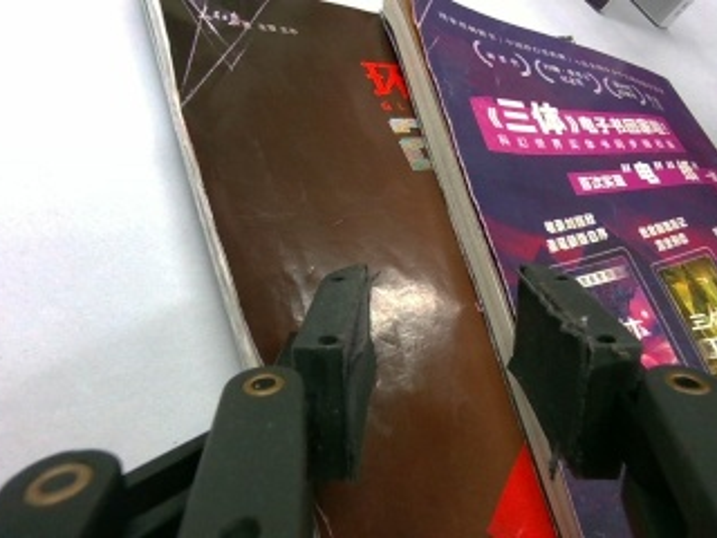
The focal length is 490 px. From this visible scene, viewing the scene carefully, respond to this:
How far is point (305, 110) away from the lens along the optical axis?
152 mm

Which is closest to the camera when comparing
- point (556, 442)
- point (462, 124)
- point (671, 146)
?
point (556, 442)

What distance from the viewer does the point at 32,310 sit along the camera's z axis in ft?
0.34

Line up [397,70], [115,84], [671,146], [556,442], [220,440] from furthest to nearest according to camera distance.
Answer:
[671,146] > [397,70] > [115,84] > [556,442] > [220,440]

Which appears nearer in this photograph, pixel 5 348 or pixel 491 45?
pixel 5 348

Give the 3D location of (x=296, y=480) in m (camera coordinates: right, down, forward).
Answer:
(-0.006, 0.022, 0.052)

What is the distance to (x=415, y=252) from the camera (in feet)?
0.46

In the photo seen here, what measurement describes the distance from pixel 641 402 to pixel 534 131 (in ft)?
0.45

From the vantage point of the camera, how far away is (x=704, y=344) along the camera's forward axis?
0.15 meters

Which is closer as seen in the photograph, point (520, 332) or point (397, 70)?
point (520, 332)

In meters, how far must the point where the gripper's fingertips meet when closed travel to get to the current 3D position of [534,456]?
0.05

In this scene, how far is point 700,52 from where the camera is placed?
0.33 m

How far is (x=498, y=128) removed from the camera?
169 millimetres

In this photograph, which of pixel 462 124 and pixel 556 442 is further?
pixel 462 124

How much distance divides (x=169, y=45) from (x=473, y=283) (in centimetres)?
10.7

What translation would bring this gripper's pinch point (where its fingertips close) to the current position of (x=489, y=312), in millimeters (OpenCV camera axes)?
(17, 5, 24)

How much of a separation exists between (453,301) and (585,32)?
228 mm

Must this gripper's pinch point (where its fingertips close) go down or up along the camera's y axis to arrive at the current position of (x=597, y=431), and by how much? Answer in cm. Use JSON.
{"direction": "down", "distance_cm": 1.8}

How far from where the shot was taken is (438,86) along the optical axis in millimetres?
163

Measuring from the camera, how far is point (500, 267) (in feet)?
0.45

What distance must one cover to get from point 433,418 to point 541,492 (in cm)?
3.3

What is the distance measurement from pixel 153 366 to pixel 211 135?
0.204 ft

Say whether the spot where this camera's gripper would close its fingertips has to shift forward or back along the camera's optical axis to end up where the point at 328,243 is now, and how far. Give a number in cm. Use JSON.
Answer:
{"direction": "forward", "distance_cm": 1.9}

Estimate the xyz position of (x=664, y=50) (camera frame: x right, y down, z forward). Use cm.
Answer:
(20.6, -14.8, 30.8)

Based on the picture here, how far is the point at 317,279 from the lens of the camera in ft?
0.41

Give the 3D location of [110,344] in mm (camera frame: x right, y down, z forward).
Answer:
(-51, 16, 106)

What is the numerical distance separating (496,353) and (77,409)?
0.10 metres
